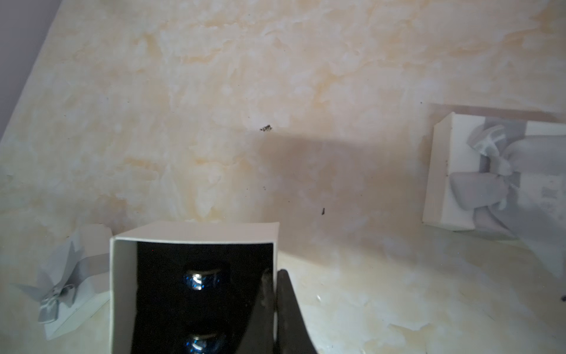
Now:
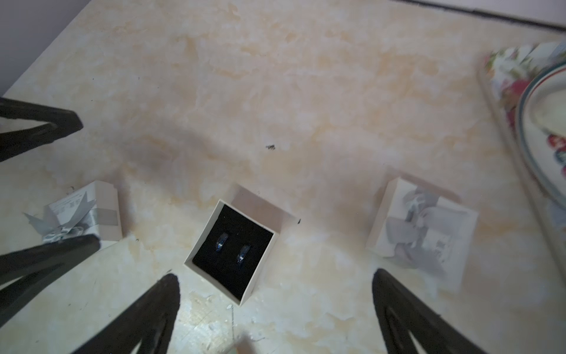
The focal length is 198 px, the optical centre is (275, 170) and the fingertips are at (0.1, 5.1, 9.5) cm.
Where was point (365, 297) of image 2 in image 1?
[441, 292]
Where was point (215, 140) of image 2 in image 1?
[201, 141]
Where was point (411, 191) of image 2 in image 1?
[477, 128]
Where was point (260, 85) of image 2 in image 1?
[237, 58]
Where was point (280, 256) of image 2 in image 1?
[310, 261]
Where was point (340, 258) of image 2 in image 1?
[391, 247]
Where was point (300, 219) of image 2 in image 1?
[323, 208]
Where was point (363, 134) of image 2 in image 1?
[382, 72]
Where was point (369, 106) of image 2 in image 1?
[380, 33]
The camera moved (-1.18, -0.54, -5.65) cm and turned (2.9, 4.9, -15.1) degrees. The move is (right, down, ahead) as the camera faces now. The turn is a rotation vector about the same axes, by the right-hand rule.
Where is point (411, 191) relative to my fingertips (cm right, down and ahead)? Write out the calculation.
Same point in image 1: (477, 128)
Lens distortion: small
Without the rotation = (477, 128) rotated by (-2.9, -4.9, 15.1) degrees = (447, 189)
Shift in x = 447 - 411 = 36 px
Pixels from centre = 447 - 275 = 172 px
Depth = (focal length · move right - pixels from centre · move ahead) / shift = (198 · (-1.18) - 172 · (-5.65)) / 36 = (-233.64 - (-971.8)) / 36 = 738.16 / 36 = 20.5 cm
Right of the camera = (x - centre x) · depth / focal length = (411 - 275) · 20.5 / 198 = 14.1 cm
Down from the camera = (y - centre y) · depth / focal length = (191 - 170) · 20.5 / 198 = 2.2 cm
Offset = (right, down, depth) - fingertips = (14.1, 2.2, 20.5) - (0.1, 5.1, 9.5) = (14.0, -2.9, 11.0) cm
Between the fingers? no
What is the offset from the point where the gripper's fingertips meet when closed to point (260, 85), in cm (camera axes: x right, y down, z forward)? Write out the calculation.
Same point in image 1: (237, 58)
Lens distortion: small
Without the rotation = (237, 58) rotated by (-2.9, -4.9, 15.1) degrees = (250, 61)
Shift in y = 61 - 85 = -24 px
Pixels from centre = 61 - 170 = -109 px
Depth = (focal length · move down - pixels from centre · move ahead) / shift = (198 · (-0.54) - (-109) · (-5.65)) / (-24) = (-106.92 - 615.85) / (-24) = -722.77 / (-24) = 30.1 cm
Right of the camera ≈ -2.3 cm
Down from the camera ≈ -12.0 cm
Offset = (right, down, depth) - fingertips = (-2.3, -12.0, 30.1) - (0.1, 5.1, 9.5) = (-2.4, -17.1, 20.6) cm
Between the fingers? no
